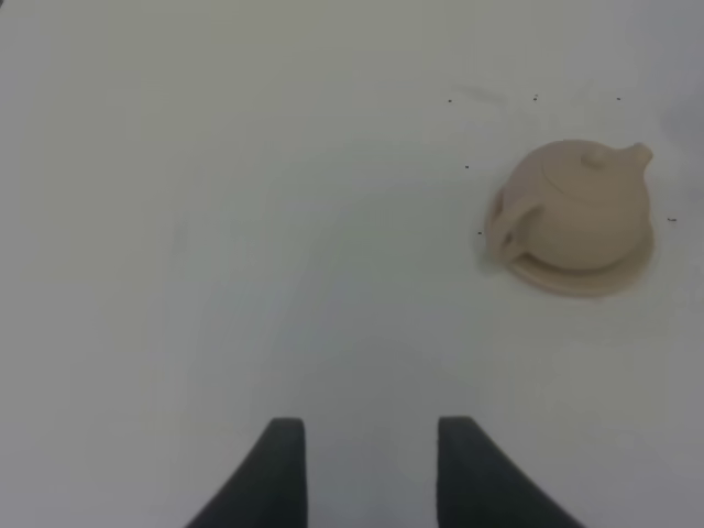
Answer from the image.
I want to know how far the surface at (575, 473) is from the camera. Use a full sentence. -> The surface at (575, 473) appears at a camera distance of 35 centimeters.
Of the surface at (99, 218) and the surface at (369, 471), which sits deeper in the scene? Use a full sentence. -> In this photo, of the surface at (99, 218) and the surface at (369, 471), the more distant one is the surface at (99, 218).
Which is farther away in this picture, the surface at (189, 40) or the surface at (98, 406)? Use a full sentence. -> Of the surface at (189, 40) and the surface at (98, 406), the more distant from the viewpoint is the surface at (189, 40).
Compute the depth of the surface at (700, 336) in camera coordinates. Use a full sentence. -> The range from the camera to the surface at (700, 336) is 40 centimeters.
From the viewpoint of this shot, is the surface at (581, 461) under 61 centimeters away? -> Yep
Kindly provide the distance between the surface at (700, 336) and the surface at (98, 406). Use a full sentence. -> As the crow flies, the surface at (700, 336) to the surface at (98, 406) is 35 centimeters.
